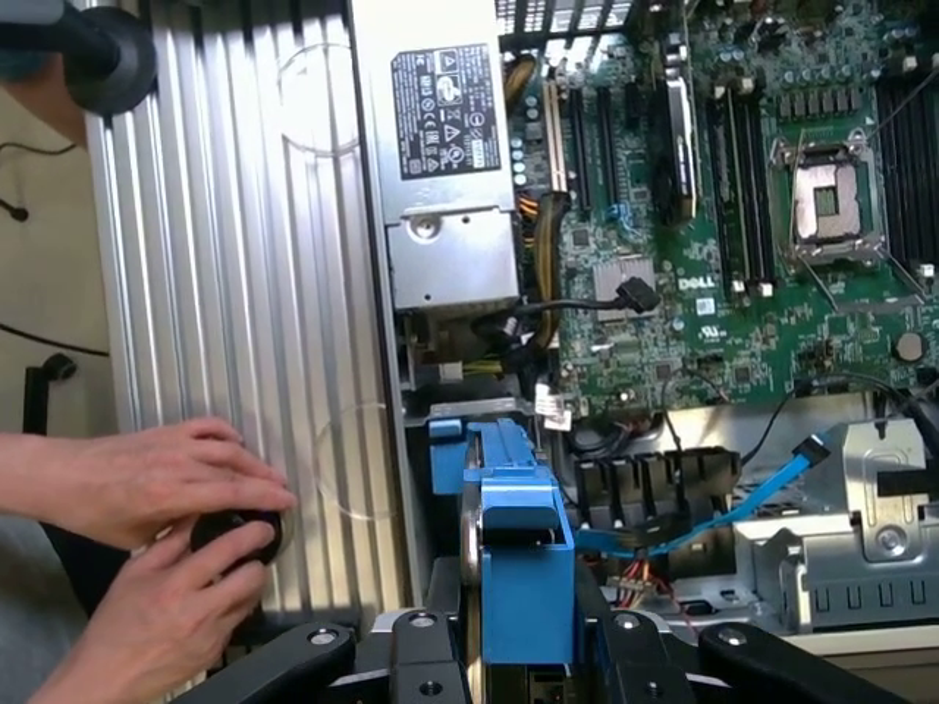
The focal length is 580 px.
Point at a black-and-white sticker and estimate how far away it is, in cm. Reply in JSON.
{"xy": [445, 96], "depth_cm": 28.9}
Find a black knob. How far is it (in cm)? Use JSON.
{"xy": [210, 527], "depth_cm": 41.9}
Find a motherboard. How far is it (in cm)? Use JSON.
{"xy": [741, 150], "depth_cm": 42.2}
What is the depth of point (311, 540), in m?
0.47
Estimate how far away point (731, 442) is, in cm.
45.0
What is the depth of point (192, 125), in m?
0.47
